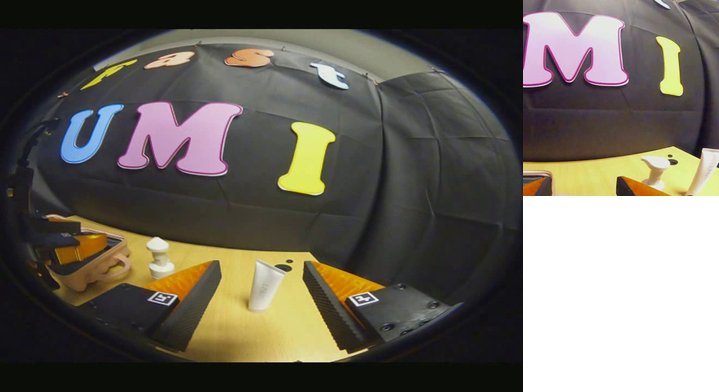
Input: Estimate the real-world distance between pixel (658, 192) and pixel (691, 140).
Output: 785 millimetres
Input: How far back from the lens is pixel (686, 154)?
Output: 562 millimetres
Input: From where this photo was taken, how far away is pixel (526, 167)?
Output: 347 millimetres
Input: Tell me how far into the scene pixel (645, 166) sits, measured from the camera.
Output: 464 millimetres
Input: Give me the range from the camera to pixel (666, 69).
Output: 553 millimetres
